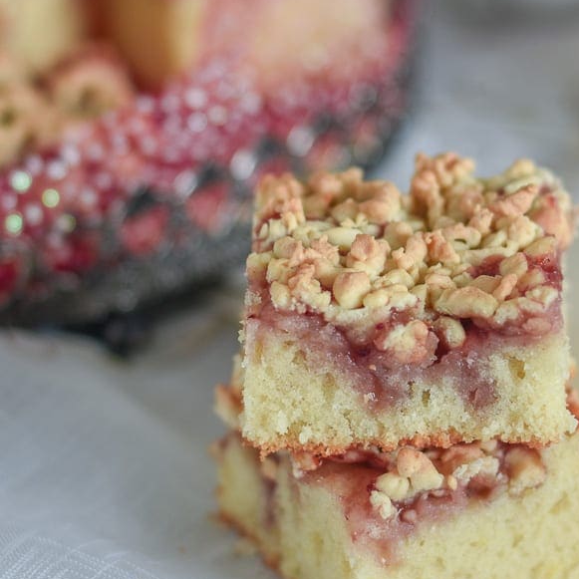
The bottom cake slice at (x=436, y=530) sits 370 mm from the camera.
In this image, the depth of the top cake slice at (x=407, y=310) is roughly 363 mm.
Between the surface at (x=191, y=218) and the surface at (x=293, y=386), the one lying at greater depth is the surface at (x=191, y=218).
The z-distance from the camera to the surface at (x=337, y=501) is 367 mm.
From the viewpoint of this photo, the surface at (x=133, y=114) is 464 mm away.
